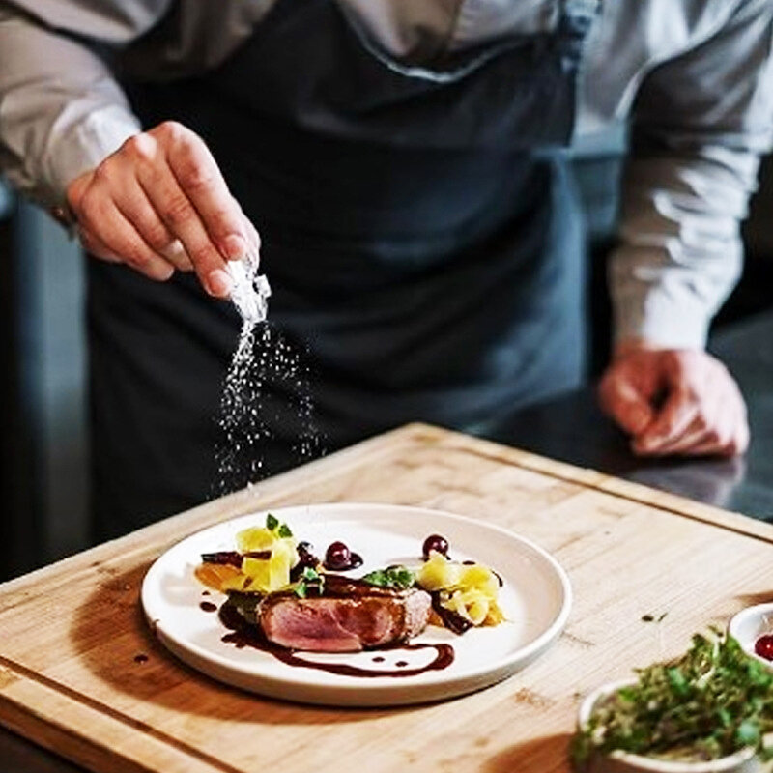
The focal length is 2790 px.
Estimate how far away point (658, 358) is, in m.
2.183
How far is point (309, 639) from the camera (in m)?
1.618
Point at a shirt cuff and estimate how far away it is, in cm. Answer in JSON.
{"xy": [84, 150], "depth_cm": 190.0}
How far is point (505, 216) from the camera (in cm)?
234.5
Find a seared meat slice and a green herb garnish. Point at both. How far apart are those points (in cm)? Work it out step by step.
Seared meat slice: pixel (344, 617), depth ≈ 162.5 cm
Green herb garnish: pixel (391, 578), depth ≈ 167.6 cm
Gap across the image ≈ 3.4 cm
Depth gap = 167.6 − 162.5 = 5.1 cm
Total distance = √(gap across the image² + depth gap²) = √(3.4² + 5.1²) = 6.1 cm
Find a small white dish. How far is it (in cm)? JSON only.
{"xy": [376, 547], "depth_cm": 179.5}
